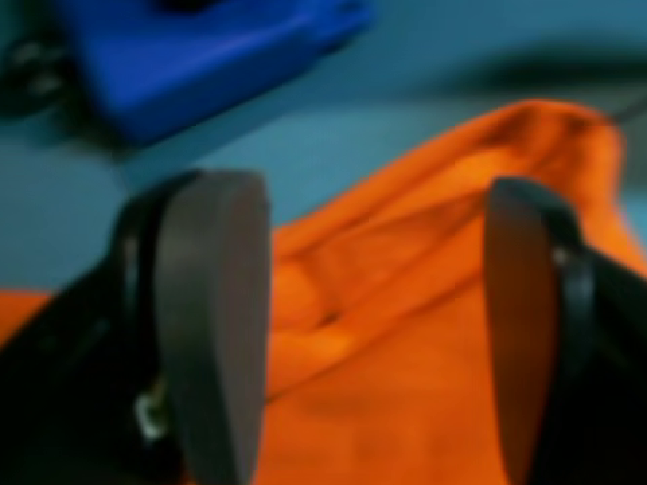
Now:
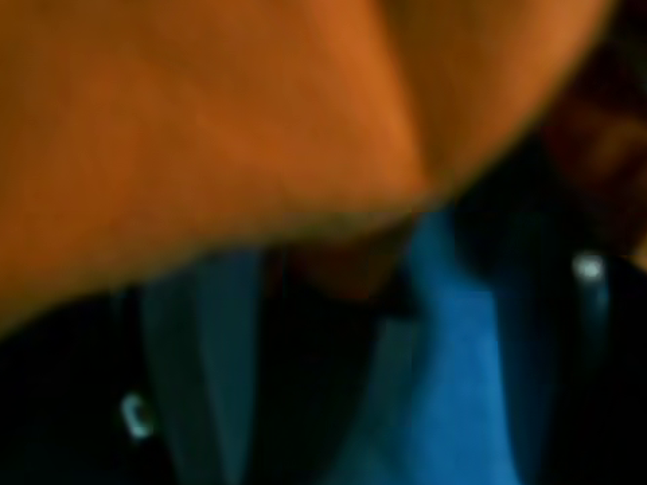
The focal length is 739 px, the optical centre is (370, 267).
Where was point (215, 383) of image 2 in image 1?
on the gripper
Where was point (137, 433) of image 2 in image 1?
on the gripper
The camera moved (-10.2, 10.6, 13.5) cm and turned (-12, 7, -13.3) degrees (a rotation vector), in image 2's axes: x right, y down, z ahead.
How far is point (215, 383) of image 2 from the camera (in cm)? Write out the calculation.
In image 1: it moves with the camera, so can't triangulate
Estimated depth ~ 8.7 cm
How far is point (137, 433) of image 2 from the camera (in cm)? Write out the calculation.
In image 1: it moves with the camera, so can't triangulate
Estimated depth ~ 8.9 cm
